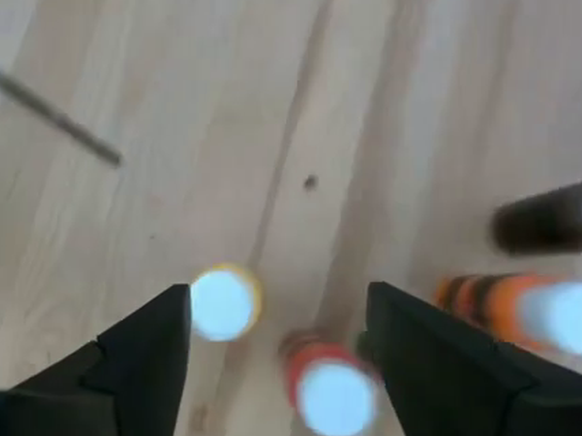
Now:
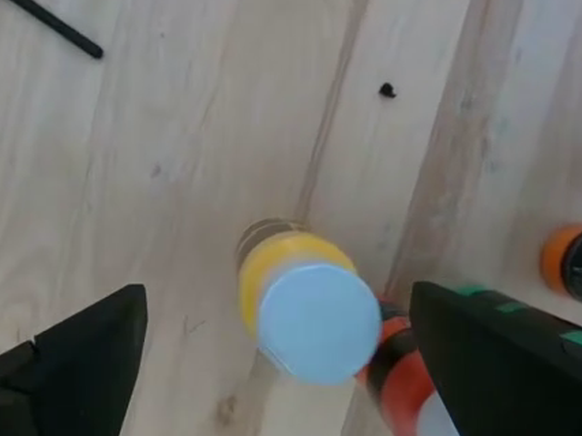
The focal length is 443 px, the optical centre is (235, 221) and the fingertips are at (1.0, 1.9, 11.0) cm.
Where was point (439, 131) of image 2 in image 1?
[348, 212]
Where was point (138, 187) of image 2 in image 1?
[138, 250]
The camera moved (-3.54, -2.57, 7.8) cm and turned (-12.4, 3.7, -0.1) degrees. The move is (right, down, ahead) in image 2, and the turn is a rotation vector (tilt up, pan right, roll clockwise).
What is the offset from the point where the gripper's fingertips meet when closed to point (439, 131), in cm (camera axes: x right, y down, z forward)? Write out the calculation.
Same point in image 1: (348, 212)
Lens distortion: small
With the camera's turn undone = (348, 212) rotated by (12.4, -3.7, 0.1) degrees = (321, 115)
Parallax in x = 321 - 439 = -118 px
Pixels from centre = 321 - 235 = 86 px
Depth = (focal length · move right - pixels from centre · move ahead) / parallax = (443 · (-3.54) - 86 · 7.8) / (-118) = (-1568.22 - 670.8) / (-118) = -2239.02 / (-118) = 19.0 cm
Right of the camera = (x - centre x) · depth / focal length = (439 - 235) · 19.0 / 443 = 8.7 cm
Down from the camera = (y - centre y) · depth / focal length = (131 - 221) · 19.0 / 443 = -3.9 cm
Offset = (right, down, depth) - fingertips = (8.7, -3.9, 19.0) - (1.0, 1.9, 11.0) = (7.7, -5.8, 8.0) cm
Between the fingers? no
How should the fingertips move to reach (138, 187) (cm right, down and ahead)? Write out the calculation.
Same point in image 1: (138, 250)
Lens distortion: small
With the camera's turn undone = (138, 250) rotated by (12.4, -3.7, 0.1) degrees = (106, 153)
Parallax in y = 153 - 187 = -34 px
Pixels from centre = 153 - 221 = -68 px
Depth = (focal length · move down - pixels from centre · move ahead) / parallax = (443 · (-2.57) - (-68) · 7.8) / (-34) = (-1138.51 - (-530.4)) / (-34) = -608.11 / (-34) = 17.9 cm
Right of the camera = (x - centre x) · depth / focal length = (138 - 235) · 17.9 / 443 = -3.9 cm
Down from the camera = (y - centre y) · depth / focal length = (187 - 221) · 17.9 / 443 = -1.4 cm
Offset = (right, down, depth) - fingertips = (-3.9, -1.4, 17.9) - (1.0, 1.9, 11.0) = (-4.9, -3.3, 6.9) cm
Between the fingers? no
